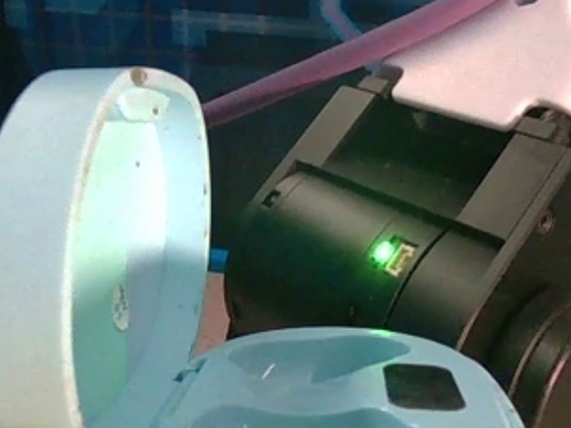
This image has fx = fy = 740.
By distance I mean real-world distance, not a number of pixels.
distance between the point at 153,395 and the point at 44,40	0.717 m
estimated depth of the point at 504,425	0.075 m
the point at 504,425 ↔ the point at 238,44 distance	0.668 m
